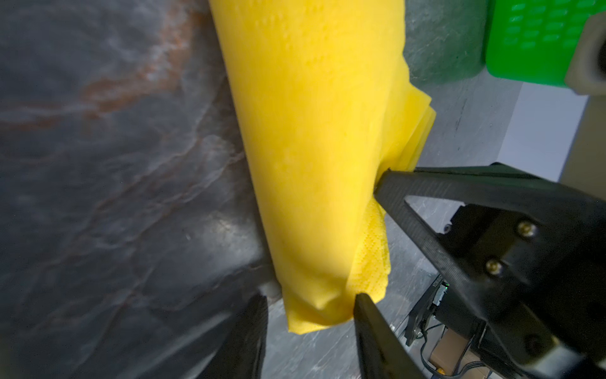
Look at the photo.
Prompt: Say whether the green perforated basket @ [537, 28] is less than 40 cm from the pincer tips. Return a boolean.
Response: true

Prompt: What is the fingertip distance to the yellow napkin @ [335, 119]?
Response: The fingertips are 7.7 cm from the yellow napkin @ [335, 119].

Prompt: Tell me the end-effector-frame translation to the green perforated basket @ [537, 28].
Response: In the end effector's own frame, reaching the green perforated basket @ [537, 28] takes a move of 17.9 cm to the right, 11.6 cm up and 13.2 cm forward.

